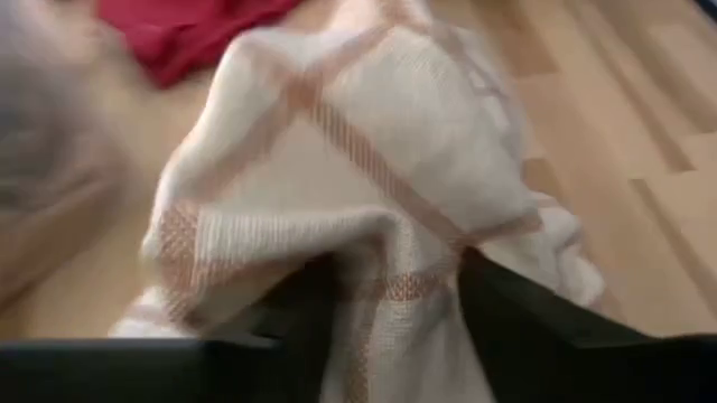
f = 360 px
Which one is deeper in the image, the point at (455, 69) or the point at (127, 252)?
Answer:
point at (127, 252)
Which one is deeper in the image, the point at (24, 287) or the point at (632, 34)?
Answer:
point at (632, 34)
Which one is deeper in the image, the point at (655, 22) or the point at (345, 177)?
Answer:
point at (655, 22)
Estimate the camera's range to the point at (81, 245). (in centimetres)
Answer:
22.5
